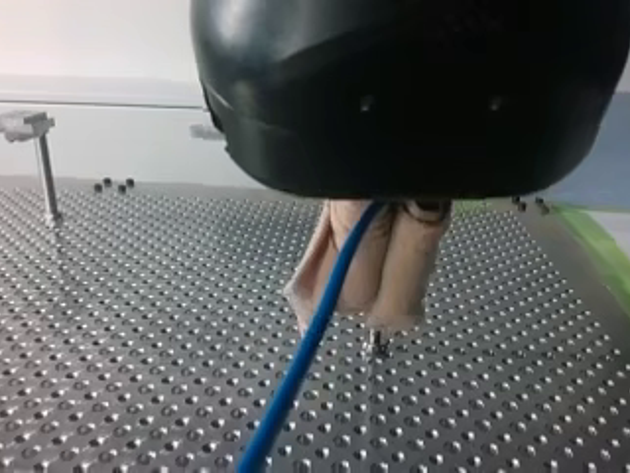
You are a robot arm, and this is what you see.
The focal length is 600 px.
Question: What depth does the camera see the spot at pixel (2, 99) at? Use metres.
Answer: The camera is 1.224 metres from the spot at pixel (2, 99).

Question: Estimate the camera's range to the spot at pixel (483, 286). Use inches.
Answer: Its depth is about 20.1 inches.

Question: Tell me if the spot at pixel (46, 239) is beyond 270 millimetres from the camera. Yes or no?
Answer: yes

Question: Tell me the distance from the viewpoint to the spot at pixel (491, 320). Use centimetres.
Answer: Estimated at 45.5 centimetres.

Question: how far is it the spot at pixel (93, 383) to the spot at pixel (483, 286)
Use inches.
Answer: My estimate is 12.5 inches.

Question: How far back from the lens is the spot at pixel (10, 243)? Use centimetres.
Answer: The depth is 58.7 centimetres.

